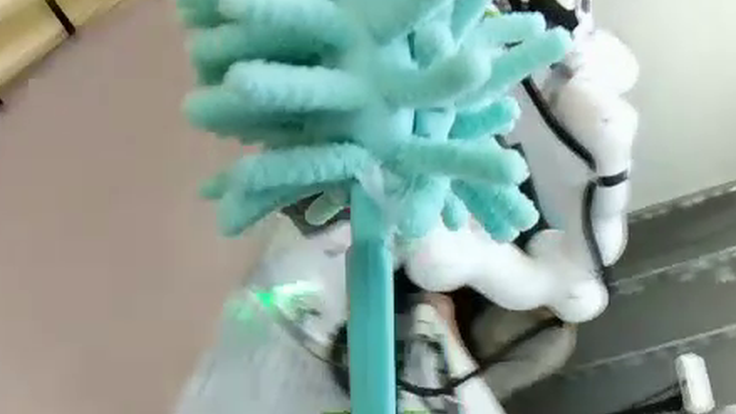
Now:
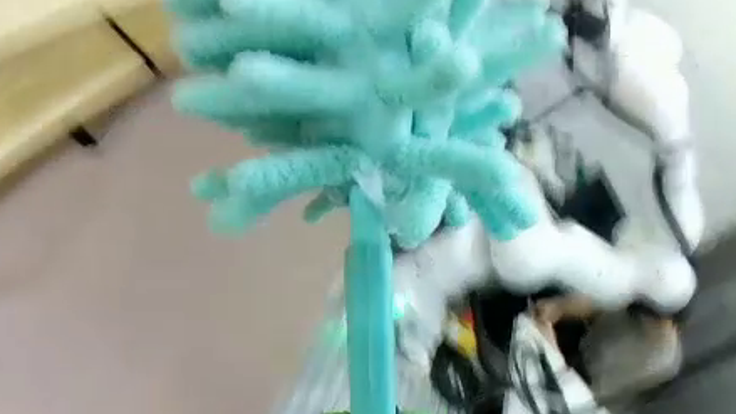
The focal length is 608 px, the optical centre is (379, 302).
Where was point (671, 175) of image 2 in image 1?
[602, 201]
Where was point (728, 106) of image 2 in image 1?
[658, 102]
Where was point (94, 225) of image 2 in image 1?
out of view
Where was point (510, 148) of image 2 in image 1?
hidden
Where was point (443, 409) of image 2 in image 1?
[334, 394]
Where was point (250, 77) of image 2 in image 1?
moved
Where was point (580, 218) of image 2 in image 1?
hidden
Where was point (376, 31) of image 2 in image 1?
moved
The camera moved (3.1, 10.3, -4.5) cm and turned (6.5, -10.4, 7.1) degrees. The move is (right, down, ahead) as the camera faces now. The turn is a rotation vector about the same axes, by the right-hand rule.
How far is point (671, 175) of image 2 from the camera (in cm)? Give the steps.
In image 1: (602, 201)
Lens distortion: too large to triangulate
Estimated depth ≈ 95.3 cm
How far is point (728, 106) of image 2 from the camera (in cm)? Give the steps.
In image 1: (658, 102)
Lens distortion: too large to triangulate
Estimated depth ≈ 329.9 cm
